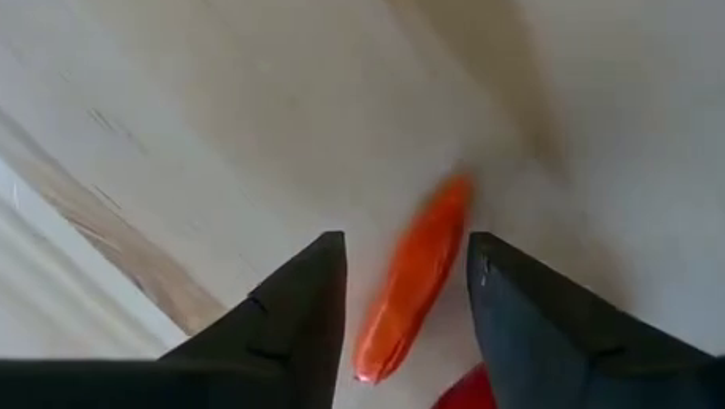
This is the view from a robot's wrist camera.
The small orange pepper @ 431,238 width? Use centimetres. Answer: To fit around the small orange pepper @ 431,238, the fingers should spread 1.2 centimetres.
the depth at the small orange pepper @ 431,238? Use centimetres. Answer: The small orange pepper @ 431,238 lies at roughly 11.1 centimetres from the camera.
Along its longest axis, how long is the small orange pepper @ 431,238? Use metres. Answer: The maximum extent of the small orange pepper @ 431,238 is roughly 0.053 metres.
